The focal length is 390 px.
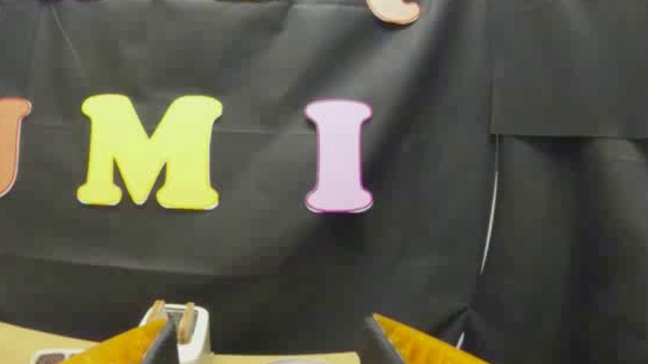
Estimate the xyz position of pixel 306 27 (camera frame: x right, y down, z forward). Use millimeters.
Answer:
(-34, -457, 914)

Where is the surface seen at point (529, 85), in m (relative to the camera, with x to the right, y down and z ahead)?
(0.554, -0.282, 0.866)

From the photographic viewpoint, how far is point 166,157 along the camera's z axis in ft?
2.754

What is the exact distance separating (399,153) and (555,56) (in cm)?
51.6

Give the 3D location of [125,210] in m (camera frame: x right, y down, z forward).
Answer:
(-0.470, 0.080, 0.809)

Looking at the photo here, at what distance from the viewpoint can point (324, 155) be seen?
2.969 ft

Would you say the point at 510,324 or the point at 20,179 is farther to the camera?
the point at 510,324

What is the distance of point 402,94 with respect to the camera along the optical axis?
937 mm

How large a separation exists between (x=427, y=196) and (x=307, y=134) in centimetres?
36.3

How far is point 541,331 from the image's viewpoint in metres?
0.754

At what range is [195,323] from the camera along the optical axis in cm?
63.8

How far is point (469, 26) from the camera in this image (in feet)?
3.234

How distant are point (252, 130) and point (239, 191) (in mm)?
170

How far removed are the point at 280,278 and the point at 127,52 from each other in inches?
29.52

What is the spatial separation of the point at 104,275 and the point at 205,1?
0.837 m

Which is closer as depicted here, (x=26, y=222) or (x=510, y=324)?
(x=26, y=222)

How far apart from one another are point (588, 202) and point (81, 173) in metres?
1.189

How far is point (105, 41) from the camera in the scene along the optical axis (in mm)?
777

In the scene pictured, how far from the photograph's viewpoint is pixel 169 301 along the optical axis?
828mm

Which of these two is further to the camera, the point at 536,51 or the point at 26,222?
the point at 536,51

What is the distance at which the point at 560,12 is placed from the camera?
0.735m
